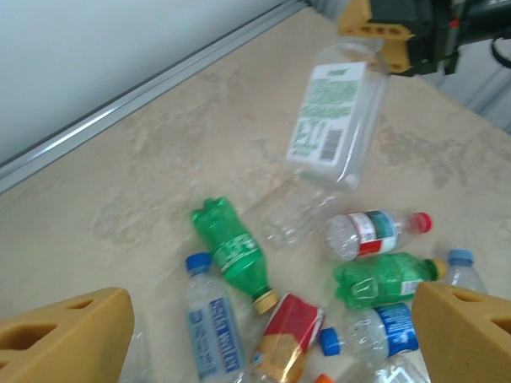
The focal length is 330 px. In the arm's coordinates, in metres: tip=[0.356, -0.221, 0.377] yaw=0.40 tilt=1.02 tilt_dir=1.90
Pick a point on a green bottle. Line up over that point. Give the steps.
Green bottle: at (228, 248)
Spot straight below the gripper: (238, 359)
Gap right in the image ≈ -0.017 m
Gap up in the image ≈ 0.121 m
Image right, in the arm's axes = (cos(yaw), sin(yaw)) = (cos(0.40), sin(0.40)) = (0.921, 0.389)
Image up, in the arm's axes = (-sin(yaw), cos(yaw)) = (-0.389, 0.921)
Move = gap right · image right + gap up · image up = -0.017 · (0.921, 0.389) + 0.121 · (-0.389, 0.921) = (-0.063, 0.105) m
Target = tip + move = (0.356, -0.221) + (-0.063, 0.105) = (0.293, -0.116) m
Length of the move = √((-0.063)² + 0.105²) = 0.122 m
Lined up already (within 0.02 m)? 0.122 ≥ 0.02, so no
